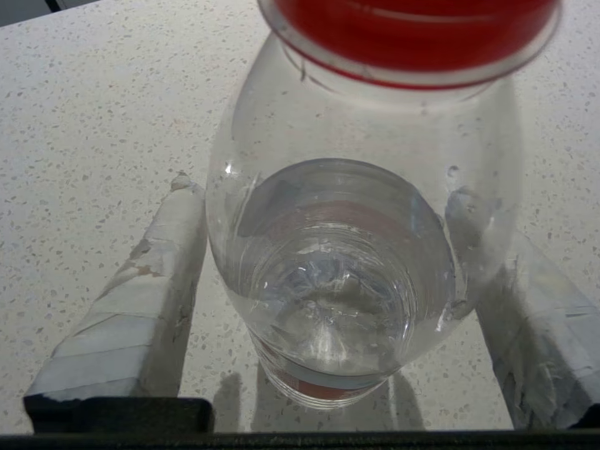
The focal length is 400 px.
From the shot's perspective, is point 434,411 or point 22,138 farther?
point 22,138

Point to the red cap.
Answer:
(414, 30)

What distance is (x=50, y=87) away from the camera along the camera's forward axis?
304mm

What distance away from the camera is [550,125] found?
0.291 meters

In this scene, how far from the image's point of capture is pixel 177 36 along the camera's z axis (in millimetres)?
331

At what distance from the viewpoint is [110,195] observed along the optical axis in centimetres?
25.9

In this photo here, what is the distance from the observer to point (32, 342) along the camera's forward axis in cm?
21.5

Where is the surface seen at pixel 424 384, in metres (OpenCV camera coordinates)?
(0.065, 0.082, 0.208)

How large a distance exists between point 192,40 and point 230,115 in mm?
89

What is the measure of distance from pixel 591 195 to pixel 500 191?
6.2cm

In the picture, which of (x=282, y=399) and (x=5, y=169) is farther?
(x=5, y=169)

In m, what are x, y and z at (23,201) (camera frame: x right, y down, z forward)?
(-0.178, -0.015, 0.256)

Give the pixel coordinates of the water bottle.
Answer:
(344, 250)

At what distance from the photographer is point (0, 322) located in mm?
220

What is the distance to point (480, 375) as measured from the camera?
21.0cm

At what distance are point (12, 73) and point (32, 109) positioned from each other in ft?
0.152

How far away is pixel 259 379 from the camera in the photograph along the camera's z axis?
0.208 m

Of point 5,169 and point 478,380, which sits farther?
point 5,169

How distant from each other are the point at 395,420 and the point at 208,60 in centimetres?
28.4
